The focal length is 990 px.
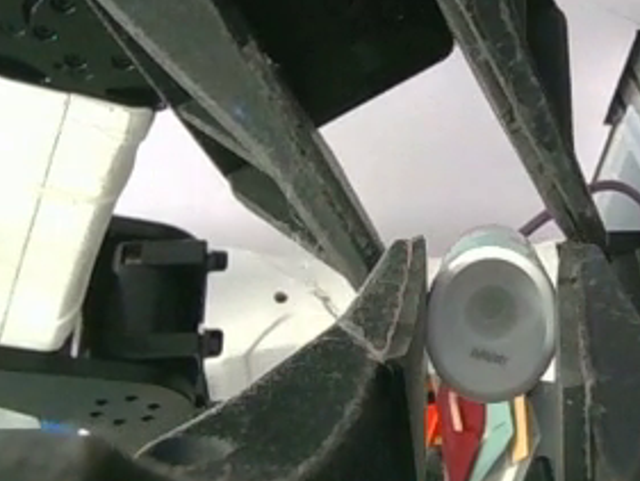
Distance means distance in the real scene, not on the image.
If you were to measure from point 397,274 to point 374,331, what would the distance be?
21mm

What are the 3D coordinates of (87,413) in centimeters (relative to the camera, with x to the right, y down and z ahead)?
(-10.2, 7.8, 50.0)

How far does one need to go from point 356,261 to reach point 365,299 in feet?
0.179

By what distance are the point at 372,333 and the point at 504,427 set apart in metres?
0.926

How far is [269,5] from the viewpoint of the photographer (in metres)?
0.201

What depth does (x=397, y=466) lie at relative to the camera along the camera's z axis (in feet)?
0.262

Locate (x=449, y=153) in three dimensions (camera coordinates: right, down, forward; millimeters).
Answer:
(113, -75, 855)

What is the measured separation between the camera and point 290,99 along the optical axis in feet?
0.581

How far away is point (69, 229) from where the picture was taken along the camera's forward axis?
0.411m

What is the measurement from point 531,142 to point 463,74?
65.3 centimetres

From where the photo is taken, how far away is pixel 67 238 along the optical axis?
41.7 centimetres

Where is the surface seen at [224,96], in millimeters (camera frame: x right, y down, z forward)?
(-15, -25, 174)

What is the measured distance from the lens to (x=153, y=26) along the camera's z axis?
6.91 inches

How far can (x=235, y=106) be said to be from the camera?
0.571ft

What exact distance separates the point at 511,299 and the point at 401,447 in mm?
54

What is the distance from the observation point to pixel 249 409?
87mm

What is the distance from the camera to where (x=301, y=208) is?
0.567 feet
